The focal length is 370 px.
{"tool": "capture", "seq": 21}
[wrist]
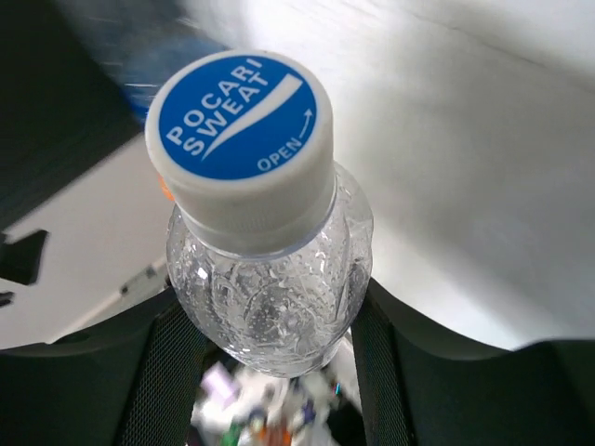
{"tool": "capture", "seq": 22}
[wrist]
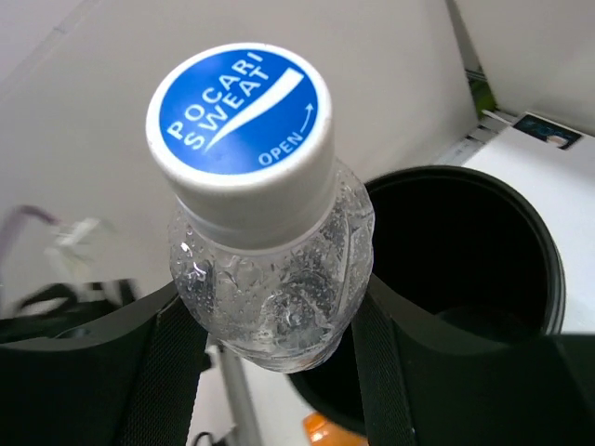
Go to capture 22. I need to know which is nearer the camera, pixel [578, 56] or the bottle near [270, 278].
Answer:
The bottle near [270, 278]
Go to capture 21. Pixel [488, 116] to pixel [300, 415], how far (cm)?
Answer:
115.9 centimetres
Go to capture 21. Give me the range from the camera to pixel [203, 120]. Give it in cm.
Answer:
6.5 centimetres
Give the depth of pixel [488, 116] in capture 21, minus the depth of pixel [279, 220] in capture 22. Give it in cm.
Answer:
2.7 centimetres
